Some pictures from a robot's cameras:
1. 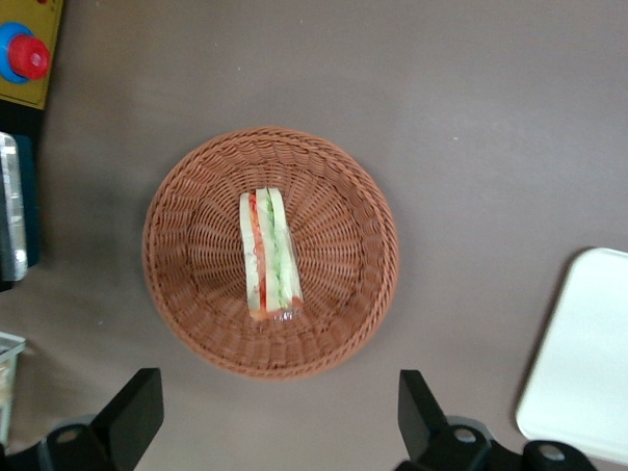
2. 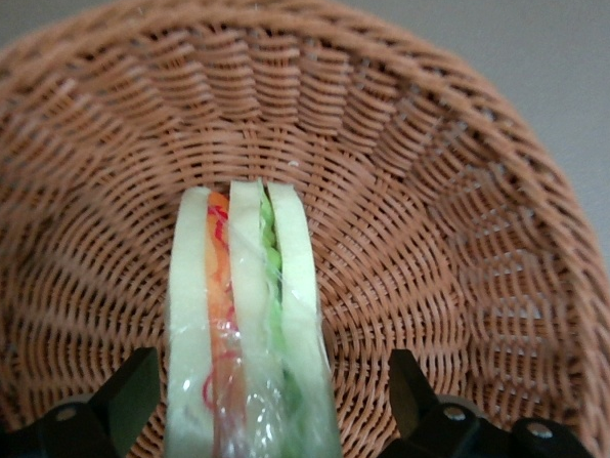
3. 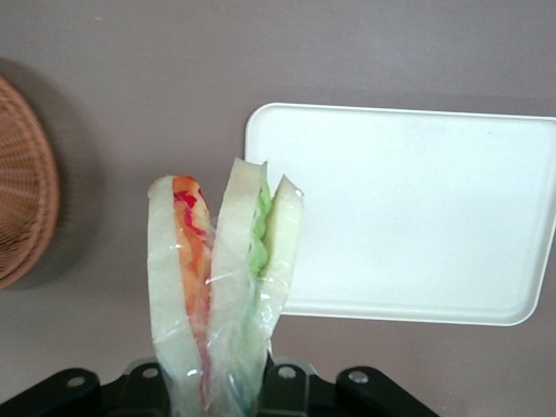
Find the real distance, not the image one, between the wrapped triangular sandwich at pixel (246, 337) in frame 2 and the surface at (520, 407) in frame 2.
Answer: Roughly 12.9 centimeters in a straight line.
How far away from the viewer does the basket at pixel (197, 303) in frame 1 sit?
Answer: 50.4 centimeters or so.
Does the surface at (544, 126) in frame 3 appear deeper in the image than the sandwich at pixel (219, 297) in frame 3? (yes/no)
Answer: Yes.
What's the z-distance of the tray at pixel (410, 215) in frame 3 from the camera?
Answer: Somewhere near 51.9 centimeters.
